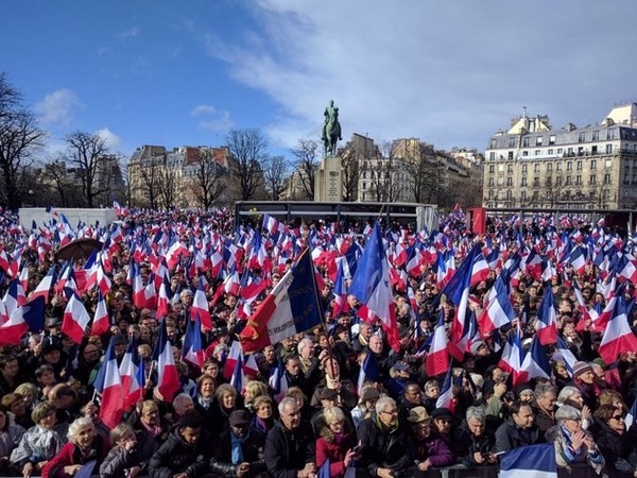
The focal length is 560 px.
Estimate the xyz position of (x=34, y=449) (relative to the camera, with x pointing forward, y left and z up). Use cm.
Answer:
(466, 235, -175)

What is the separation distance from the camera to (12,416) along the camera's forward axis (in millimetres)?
5117

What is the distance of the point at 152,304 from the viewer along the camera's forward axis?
36.4 ft

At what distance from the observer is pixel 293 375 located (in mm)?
6676

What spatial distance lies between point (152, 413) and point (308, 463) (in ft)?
5.14

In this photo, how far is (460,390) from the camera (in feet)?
20.8

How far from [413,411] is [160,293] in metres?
6.70

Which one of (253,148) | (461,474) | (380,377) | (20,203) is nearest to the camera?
(461,474)

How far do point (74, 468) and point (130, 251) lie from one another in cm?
1344

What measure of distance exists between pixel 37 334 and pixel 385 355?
4936 millimetres

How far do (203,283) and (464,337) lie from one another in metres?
4.67

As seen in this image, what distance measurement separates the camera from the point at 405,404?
18.3 feet

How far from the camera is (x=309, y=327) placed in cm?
606

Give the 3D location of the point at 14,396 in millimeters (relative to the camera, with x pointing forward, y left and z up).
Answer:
(5305, 2866, -1485)

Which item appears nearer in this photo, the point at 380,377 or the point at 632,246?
the point at 380,377

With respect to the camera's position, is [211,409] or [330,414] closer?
[330,414]

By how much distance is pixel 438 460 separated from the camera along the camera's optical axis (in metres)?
4.67

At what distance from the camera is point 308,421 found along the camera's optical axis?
5.07 meters

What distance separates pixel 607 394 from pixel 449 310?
16.1 feet

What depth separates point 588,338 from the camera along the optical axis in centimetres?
916

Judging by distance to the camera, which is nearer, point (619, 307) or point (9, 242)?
point (619, 307)

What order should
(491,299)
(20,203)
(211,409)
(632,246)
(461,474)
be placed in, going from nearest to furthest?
1. (461,474)
2. (211,409)
3. (491,299)
4. (632,246)
5. (20,203)

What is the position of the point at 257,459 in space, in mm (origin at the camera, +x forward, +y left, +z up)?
(4723, 512, -1848)
